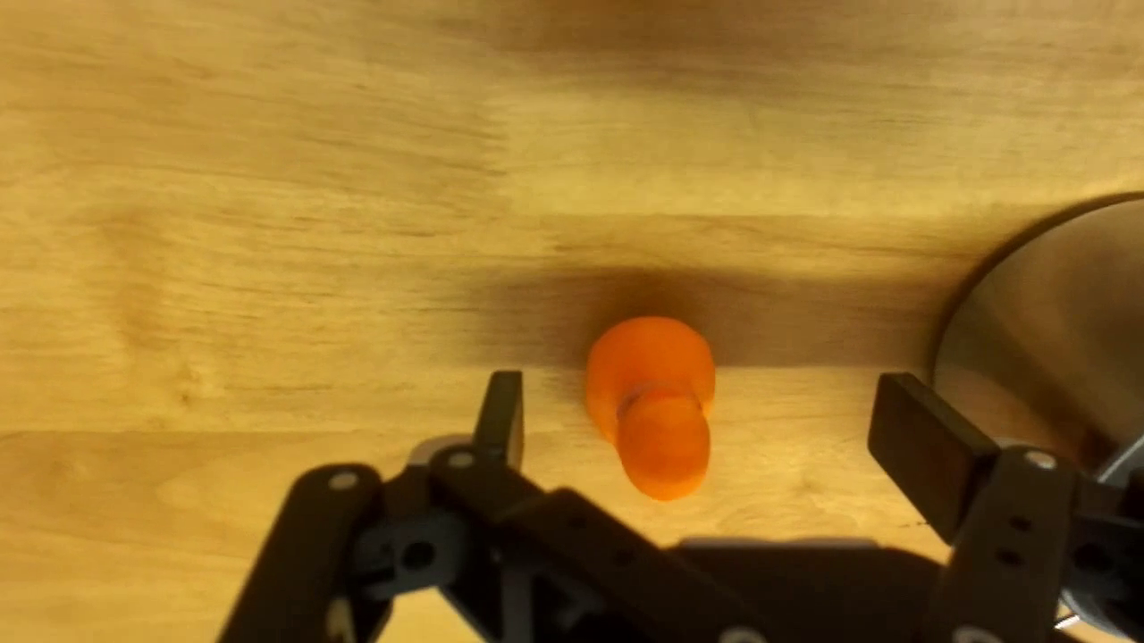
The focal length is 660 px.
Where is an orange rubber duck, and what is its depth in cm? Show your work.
Pixel: (649, 382)
Endpoints: (650, 317), (650, 496)
Apparent size = 496 - 317 = 179 px
True size ~ 4.8 cm
Depth = focal length * true size / apparent size = 660 * 4.8 / 179 = 17.7 cm
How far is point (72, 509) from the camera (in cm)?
23.0
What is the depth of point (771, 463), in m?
0.222
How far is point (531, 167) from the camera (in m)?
0.166
